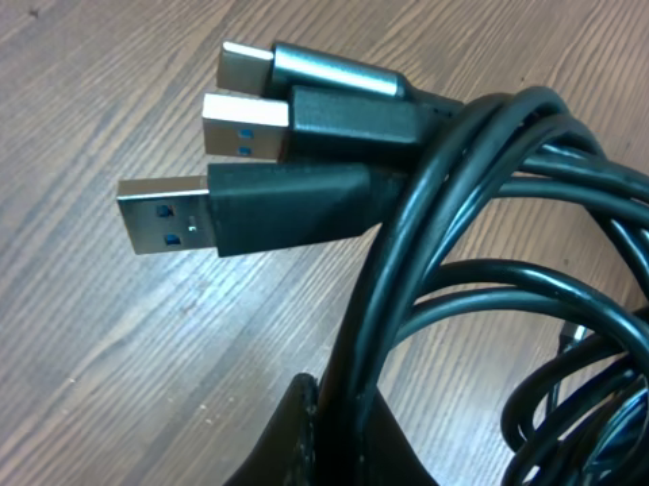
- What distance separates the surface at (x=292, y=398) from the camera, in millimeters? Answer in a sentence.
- The camera is separated from the surface at (x=292, y=398) by 79 mm.
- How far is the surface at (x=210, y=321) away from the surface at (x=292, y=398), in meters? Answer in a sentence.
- In the real scene, the surface at (x=210, y=321) and the surface at (x=292, y=398) are separated by 0.262 m, point to point.
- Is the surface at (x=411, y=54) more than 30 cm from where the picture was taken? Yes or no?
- Yes.
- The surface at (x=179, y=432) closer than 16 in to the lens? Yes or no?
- Yes.
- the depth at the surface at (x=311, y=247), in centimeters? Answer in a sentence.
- The camera sees the surface at (x=311, y=247) at a depth of 35.8 cm.
